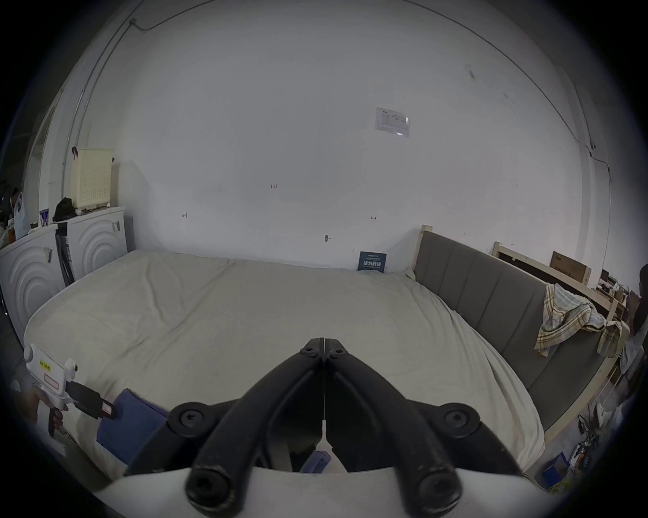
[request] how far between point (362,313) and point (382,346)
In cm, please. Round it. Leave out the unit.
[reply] 18
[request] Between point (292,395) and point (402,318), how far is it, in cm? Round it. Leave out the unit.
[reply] 70
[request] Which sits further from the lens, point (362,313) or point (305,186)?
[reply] point (305,186)
